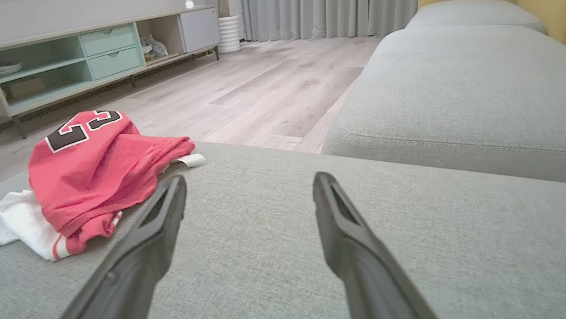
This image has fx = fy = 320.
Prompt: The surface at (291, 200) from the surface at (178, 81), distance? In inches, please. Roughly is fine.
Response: 92 in.

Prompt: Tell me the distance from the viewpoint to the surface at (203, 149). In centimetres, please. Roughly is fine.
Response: 46 cm.

